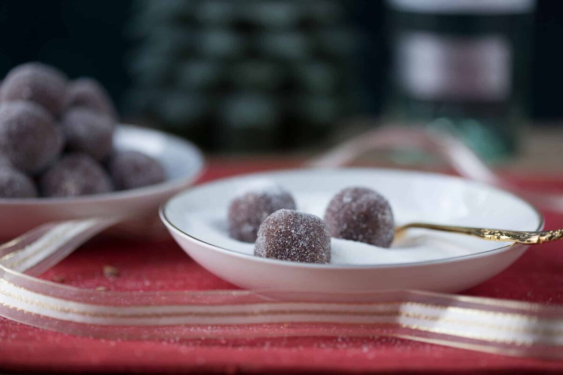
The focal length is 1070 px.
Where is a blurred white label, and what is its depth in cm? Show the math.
Pixel: (455, 67)
Opposite edges: (396, 62), (511, 71)
Size in the image = sqrt((511 - 396)**2 + (71 - 62)**2) = 115 px
True size ~ 7.1 cm
Depth = focal length * true size / size in the image = 1070 * 7.1 / 115 = 66.1 cm
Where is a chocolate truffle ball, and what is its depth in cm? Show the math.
Pixel: (293, 237)
Opposite edges: (258, 234), (330, 242)
Size in the image = sqrt((330 - 258)**2 + (242 - 234)**2) = 72 px
True size ~ 2.6 cm
Depth = focal length * true size / size in the image = 1070 * 2.6 / 72 = 38.6 cm
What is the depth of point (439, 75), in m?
0.657
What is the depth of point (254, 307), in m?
0.370
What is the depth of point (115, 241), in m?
0.474
